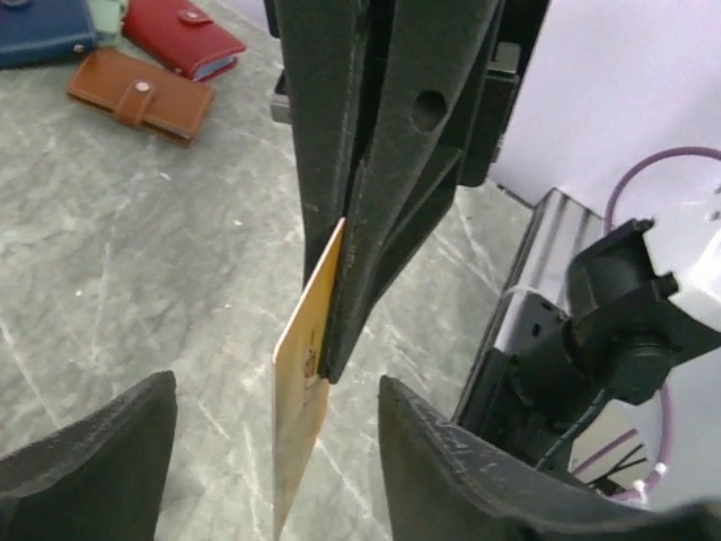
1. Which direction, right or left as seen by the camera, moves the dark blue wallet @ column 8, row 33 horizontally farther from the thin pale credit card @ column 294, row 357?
left
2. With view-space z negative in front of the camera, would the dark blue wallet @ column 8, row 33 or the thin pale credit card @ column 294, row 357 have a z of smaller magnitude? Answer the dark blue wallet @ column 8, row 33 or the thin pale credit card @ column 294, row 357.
the thin pale credit card
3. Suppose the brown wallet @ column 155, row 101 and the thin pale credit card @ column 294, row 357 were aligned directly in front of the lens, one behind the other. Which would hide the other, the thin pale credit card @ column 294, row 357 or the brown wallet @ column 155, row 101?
the thin pale credit card
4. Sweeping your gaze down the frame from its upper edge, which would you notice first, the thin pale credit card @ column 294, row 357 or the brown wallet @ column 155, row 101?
the brown wallet
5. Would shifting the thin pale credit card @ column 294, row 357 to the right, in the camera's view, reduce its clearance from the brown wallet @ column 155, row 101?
no
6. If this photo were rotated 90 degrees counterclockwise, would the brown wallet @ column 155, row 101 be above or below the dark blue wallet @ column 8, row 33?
above
